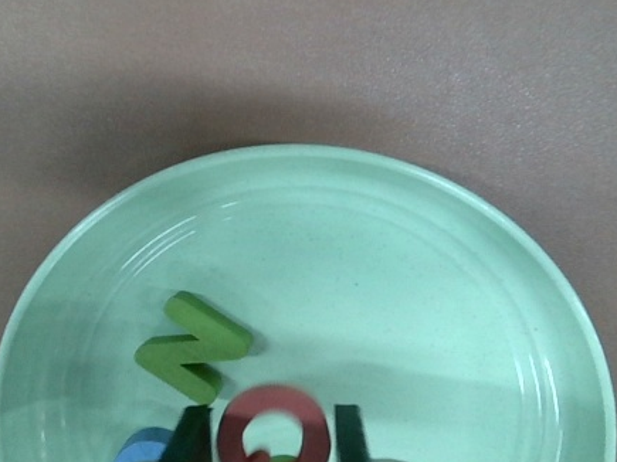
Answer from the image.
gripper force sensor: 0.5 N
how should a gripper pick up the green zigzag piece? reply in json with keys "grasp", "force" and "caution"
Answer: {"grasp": "pinch across one of the straight strokes", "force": "gentle", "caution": "avoid pushing down on the plate or bumping nearby pieces"}
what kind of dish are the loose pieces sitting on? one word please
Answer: plate
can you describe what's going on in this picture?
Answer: a pale green plate sits on a brownish surface, with a few colorful pieces near its lower edge in view. there's a green zigzag piece that looks like an n or z, part of a blue piece, and a red ring-shaped piece between two dark gripper fingers. some other bits are only partly visible at the bottom.
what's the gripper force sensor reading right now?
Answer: the gripper force sensor reads 0.5 N.
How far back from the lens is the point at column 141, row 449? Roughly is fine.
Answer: 0.19 meters
